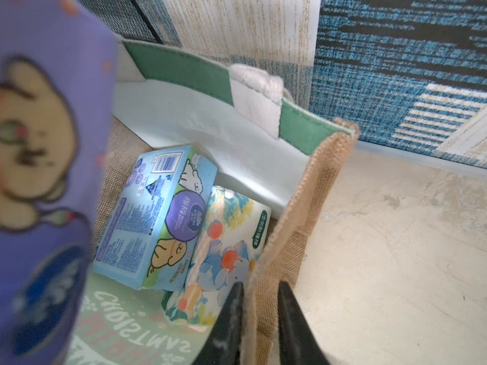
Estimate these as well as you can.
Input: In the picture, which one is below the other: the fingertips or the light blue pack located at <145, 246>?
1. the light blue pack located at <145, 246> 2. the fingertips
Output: 2
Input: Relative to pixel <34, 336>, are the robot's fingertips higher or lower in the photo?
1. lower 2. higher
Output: 2
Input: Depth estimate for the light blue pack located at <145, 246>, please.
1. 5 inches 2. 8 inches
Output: 2
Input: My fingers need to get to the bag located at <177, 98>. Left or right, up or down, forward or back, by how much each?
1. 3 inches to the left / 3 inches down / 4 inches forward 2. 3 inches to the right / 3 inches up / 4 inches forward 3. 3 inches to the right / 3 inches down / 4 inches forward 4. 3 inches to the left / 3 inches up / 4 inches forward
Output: 4
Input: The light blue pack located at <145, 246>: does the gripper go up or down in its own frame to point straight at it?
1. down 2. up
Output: 1
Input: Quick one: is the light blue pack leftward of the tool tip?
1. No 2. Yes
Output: 2
